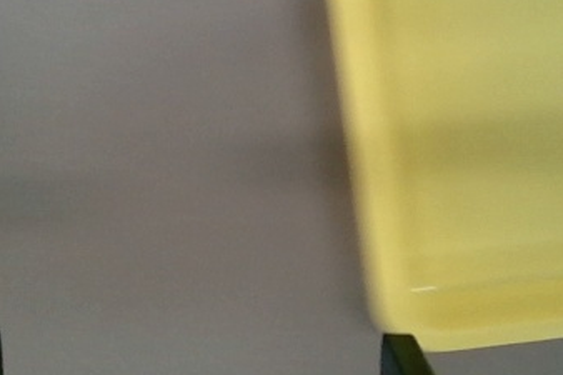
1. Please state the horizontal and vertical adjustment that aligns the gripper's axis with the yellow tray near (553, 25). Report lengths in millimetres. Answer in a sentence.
181 millimeters to the right and 85 millimeters up should do it.
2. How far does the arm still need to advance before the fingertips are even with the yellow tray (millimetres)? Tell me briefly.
I'd say 192 millimeters.
